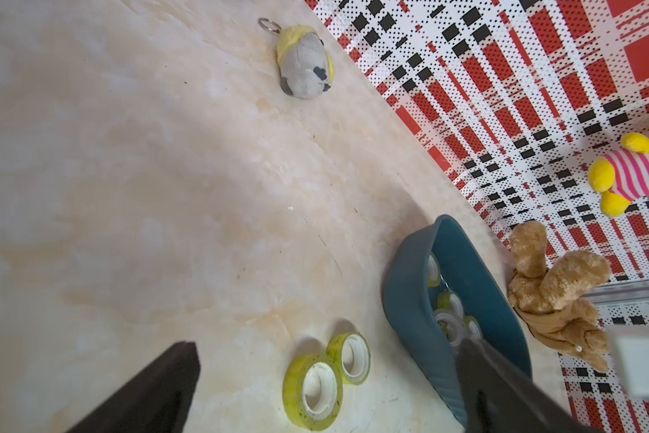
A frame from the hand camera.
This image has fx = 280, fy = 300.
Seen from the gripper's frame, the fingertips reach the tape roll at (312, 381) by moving 1.1 centimetres to the left, 14.7 centimetres down and 8.2 centimetres forward.
